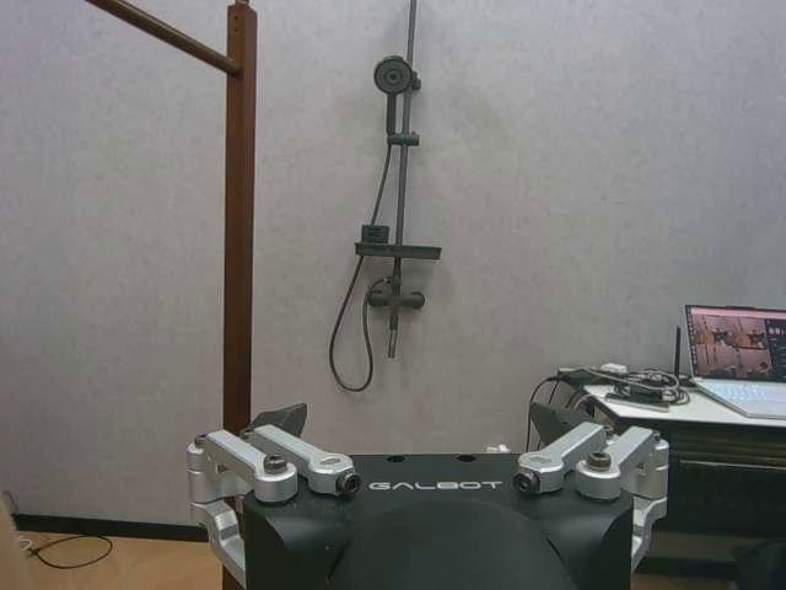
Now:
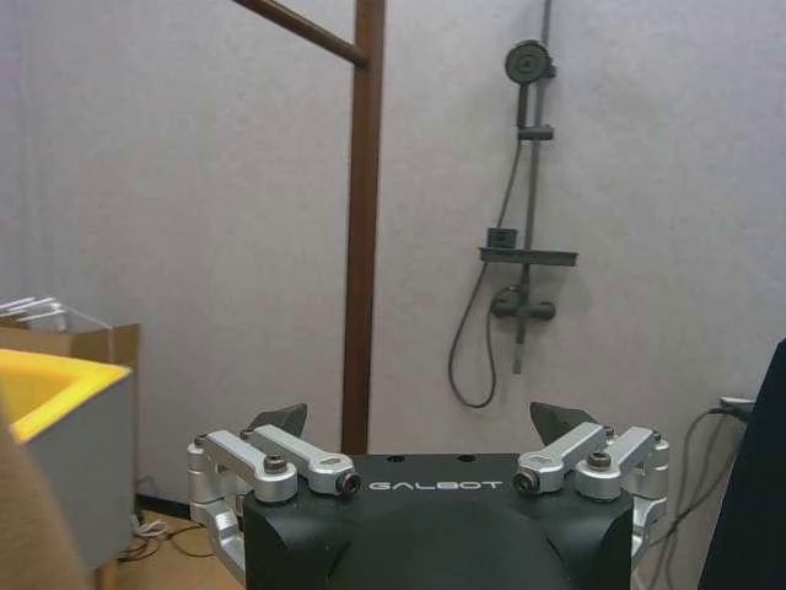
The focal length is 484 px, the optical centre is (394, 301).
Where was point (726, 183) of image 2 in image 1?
[558, 189]
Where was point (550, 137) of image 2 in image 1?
[417, 143]
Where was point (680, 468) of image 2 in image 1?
[529, 431]
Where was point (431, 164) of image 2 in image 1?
[308, 163]
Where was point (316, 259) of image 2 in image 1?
[194, 254]
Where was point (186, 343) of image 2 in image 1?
[49, 344]
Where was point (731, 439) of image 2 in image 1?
[562, 400]
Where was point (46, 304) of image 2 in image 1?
out of view
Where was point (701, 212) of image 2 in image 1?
[540, 212]
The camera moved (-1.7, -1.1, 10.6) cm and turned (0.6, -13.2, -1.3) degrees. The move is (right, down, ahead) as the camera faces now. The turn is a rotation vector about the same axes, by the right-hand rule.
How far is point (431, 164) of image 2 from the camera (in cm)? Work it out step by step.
Same point in image 1: (308, 163)
Lens distortion: small
With the camera's turn undone = (308, 163) rotated by (-0.6, 13.2, 1.3) degrees = (424, 170)
Shift in x = 424 - 431 = -7 px, too small to triangulate
Estimated depth ≈ 153.6 cm
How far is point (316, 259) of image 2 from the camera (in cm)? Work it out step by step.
Same point in image 1: (194, 254)
Lens distortion: small
With the camera's turn undone = (194, 254) rotated by (-0.6, 13.2, 1.3) degrees = (316, 259)
Shift in x = 316 - 316 = 0 px, too small to triangulate
Estimated depth ≈ 166.2 cm
